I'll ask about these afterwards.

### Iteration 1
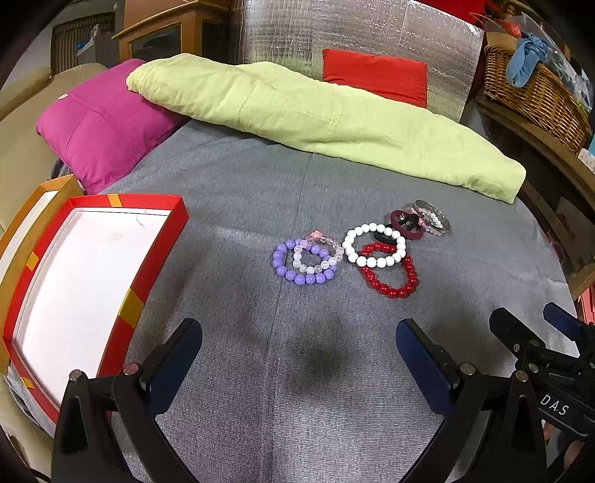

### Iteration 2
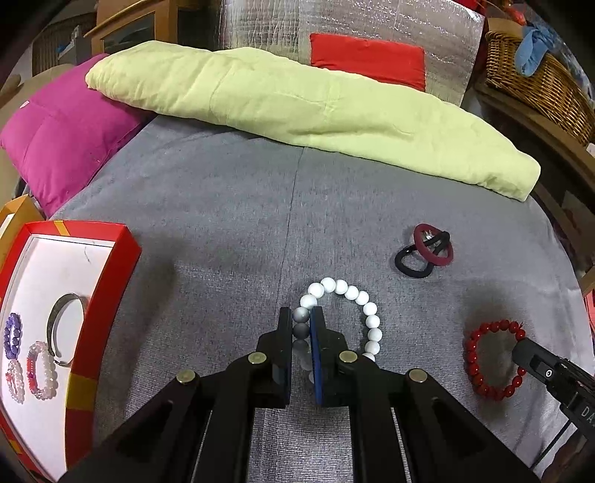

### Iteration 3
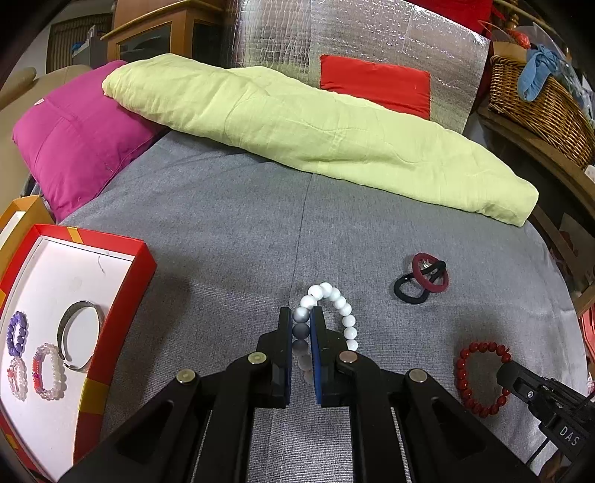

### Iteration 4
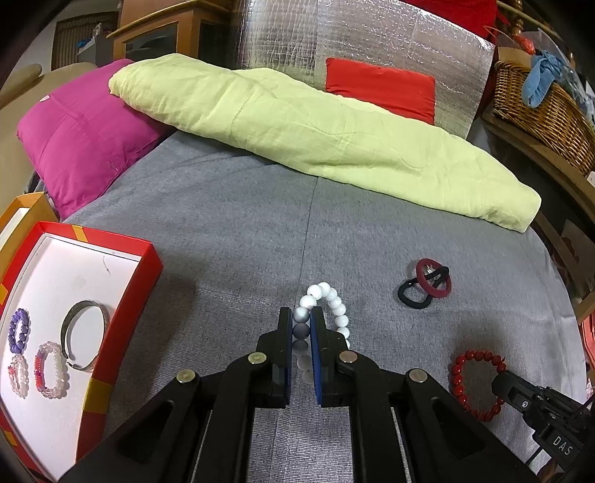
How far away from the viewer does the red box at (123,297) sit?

around 12.0 centimeters

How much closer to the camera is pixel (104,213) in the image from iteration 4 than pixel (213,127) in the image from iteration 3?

5.3 centimeters

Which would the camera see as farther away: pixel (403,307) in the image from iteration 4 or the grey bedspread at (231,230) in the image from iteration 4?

the grey bedspread at (231,230) in the image from iteration 4

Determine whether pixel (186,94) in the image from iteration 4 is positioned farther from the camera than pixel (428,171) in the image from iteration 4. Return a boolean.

false

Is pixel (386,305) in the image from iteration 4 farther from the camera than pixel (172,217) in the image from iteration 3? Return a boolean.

false

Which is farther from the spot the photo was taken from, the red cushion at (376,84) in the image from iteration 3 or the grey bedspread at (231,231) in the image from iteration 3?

the red cushion

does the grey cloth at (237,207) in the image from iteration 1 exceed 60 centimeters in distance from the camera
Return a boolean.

false

